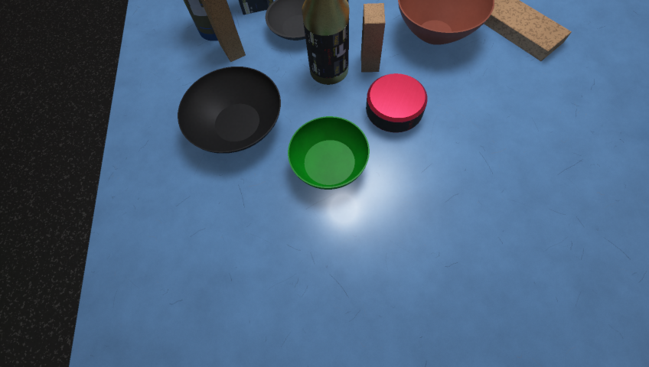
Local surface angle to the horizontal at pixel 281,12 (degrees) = 44
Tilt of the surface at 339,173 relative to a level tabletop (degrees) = 0
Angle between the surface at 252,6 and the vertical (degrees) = 0
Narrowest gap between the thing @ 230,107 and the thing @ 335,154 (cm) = 3.0
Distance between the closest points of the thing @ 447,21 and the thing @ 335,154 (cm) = 17.6
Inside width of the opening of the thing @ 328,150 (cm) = 10.5
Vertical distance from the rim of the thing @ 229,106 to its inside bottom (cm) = 3.8
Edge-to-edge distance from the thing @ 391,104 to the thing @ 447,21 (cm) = 6.6
